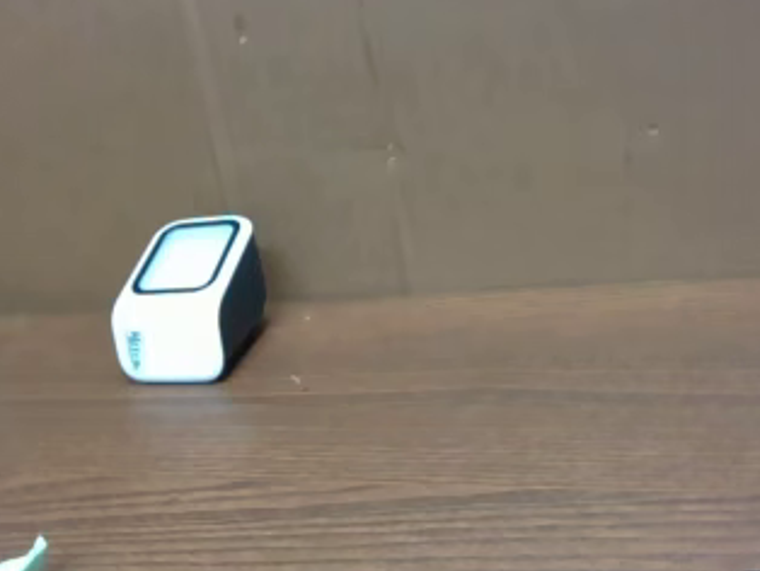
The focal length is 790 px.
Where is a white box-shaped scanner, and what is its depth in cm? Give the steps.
Position in the image: (187, 296)
Opposite edges: (117, 300), (265, 300)
Apparent size = 265 - 117 = 148 px
Real size ≈ 11.4 cm
Depth = focal length · real size / apparent size = 790 · 11.4 / 148 = 60.9 cm
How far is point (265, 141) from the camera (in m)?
0.638
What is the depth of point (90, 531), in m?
0.434
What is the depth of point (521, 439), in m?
0.439
